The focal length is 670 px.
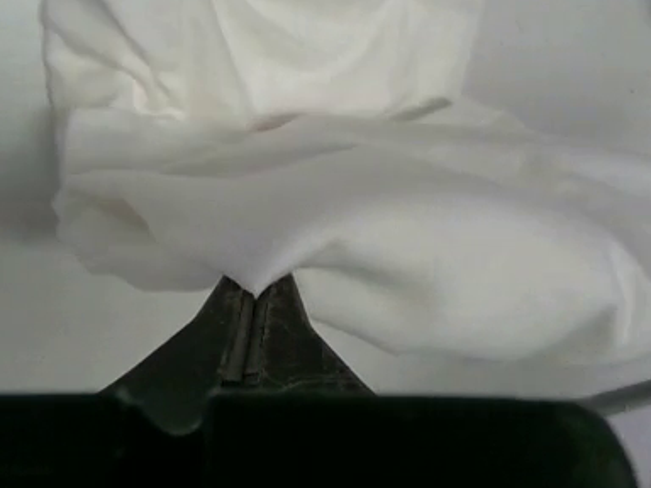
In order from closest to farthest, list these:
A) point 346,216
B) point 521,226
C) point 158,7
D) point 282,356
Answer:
point 282,356 < point 346,216 < point 521,226 < point 158,7

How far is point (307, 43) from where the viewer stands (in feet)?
1.196

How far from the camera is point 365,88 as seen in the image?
15.46 inches

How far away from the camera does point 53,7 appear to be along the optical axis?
11.60 inches

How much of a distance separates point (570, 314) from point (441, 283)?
1.91 inches

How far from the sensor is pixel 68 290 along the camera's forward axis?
353mm

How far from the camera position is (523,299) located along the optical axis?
0.634ft

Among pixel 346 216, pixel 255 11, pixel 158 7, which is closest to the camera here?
pixel 346 216

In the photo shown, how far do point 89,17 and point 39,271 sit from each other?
0.134 meters

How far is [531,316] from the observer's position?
0.196m

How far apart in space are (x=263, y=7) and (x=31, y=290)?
0.634 feet

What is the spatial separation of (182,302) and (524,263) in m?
0.247

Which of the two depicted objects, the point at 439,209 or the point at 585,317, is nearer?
the point at 439,209

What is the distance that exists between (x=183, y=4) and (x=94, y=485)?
305 mm

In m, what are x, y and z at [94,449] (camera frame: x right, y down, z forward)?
(-0.013, 0.011, 0.037)

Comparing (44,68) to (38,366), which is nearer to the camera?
(44,68)

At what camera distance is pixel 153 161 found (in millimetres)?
315

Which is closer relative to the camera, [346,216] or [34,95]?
[346,216]

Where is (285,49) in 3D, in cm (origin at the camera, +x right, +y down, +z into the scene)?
(-2.2, -10.6, 35.8)

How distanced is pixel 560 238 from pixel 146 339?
0.264m

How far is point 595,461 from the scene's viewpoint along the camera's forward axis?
34 millimetres

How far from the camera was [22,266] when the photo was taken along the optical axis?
33.5cm

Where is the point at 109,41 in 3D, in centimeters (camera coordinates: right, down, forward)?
(-10.2, -9.5, 30.2)
